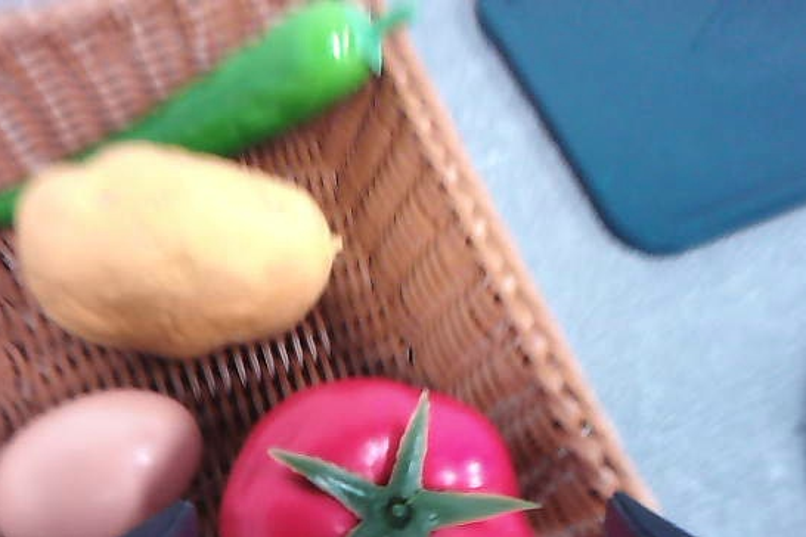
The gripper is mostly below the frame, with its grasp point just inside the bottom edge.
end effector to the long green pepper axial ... 13.9 cm
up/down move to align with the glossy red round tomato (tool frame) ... down: 2.1 cm
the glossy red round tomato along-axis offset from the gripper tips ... 2.5 cm
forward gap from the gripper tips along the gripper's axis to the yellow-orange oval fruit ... 8.6 cm
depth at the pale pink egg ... 18.8 cm
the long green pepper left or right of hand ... left
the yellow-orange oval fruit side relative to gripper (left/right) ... left
